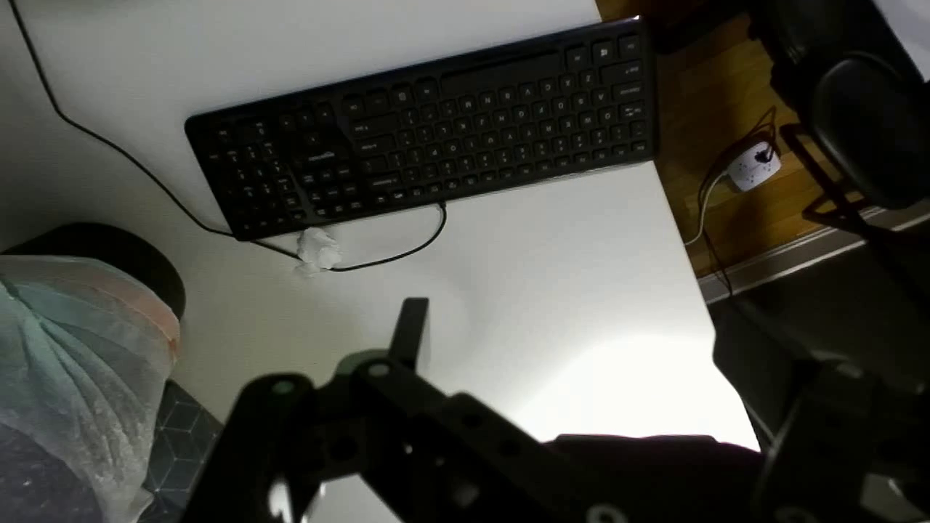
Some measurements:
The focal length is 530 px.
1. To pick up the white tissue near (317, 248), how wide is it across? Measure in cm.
4.2 centimeters.
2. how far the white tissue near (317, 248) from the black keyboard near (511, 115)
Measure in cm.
24.5 centimeters.
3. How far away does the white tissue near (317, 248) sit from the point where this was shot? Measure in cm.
56.9 centimeters.
